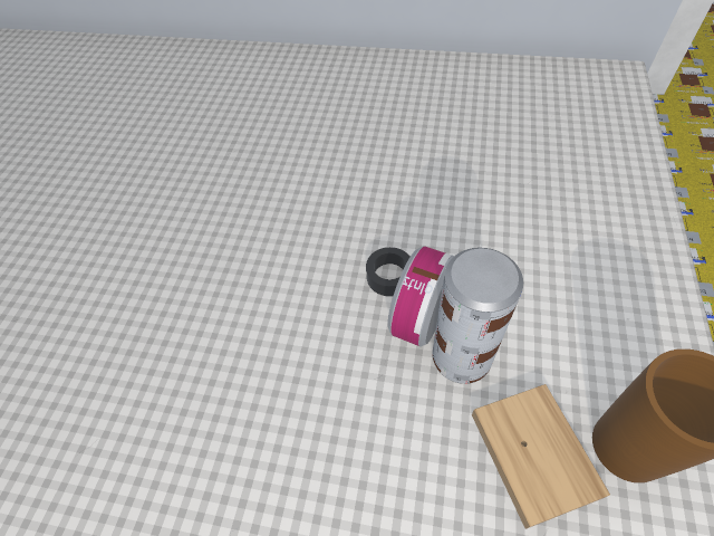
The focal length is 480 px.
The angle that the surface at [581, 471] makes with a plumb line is 90°.
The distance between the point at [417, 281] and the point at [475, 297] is 7.7 centimetres.
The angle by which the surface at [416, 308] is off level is 46°.
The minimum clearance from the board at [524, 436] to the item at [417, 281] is 6.5 centimetres.
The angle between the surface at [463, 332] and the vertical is 0°.
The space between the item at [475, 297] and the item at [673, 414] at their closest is 8.8 centimetres.
